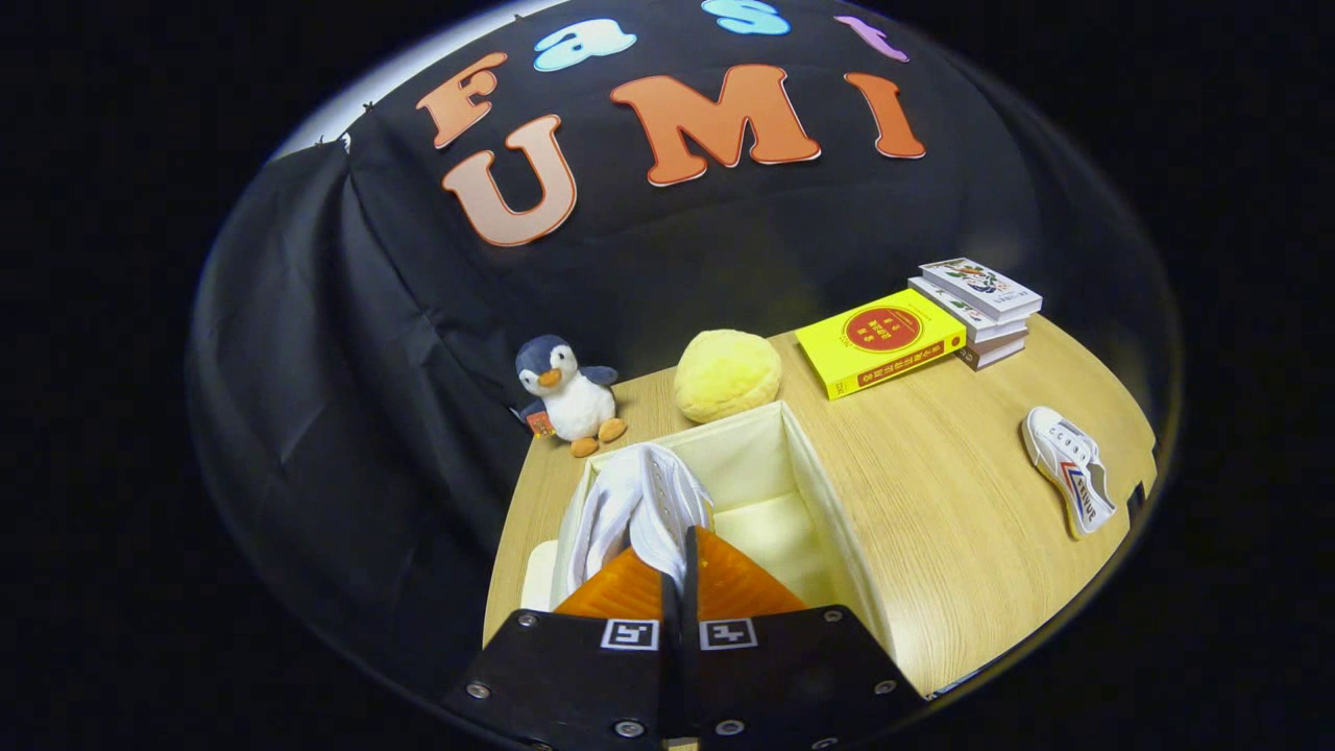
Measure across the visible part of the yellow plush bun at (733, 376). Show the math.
Real size ~ 15.3 cm
Opposite edges: (675, 376), (780, 376)
Apparent size = 780 - 675 = 105 px
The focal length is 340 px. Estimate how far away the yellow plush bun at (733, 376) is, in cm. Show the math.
Distance = focal length * real size / apparent size = 340 * 15.3 / 105 = 49.5 cm
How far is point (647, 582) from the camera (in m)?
0.096
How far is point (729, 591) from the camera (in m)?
0.088
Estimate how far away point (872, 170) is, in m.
0.485
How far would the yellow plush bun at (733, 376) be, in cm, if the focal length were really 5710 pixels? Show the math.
Distance = focal length * real size / apparent size = 5710 * 15.3 / 105 = 832.0 cm
